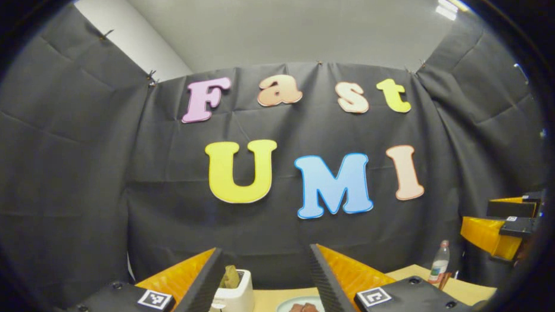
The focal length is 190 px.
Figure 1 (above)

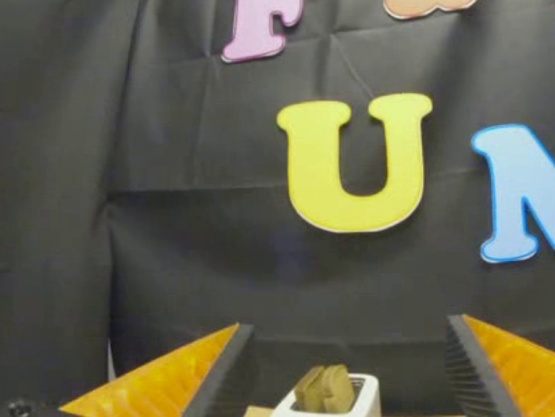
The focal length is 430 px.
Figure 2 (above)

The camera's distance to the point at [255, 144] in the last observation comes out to 101 cm.
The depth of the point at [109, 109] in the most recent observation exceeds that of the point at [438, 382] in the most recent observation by 42 cm.
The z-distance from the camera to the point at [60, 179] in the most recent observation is 104 cm.
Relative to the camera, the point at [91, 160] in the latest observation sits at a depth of 114 cm.
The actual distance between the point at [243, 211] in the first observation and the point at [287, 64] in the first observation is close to 101 cm.
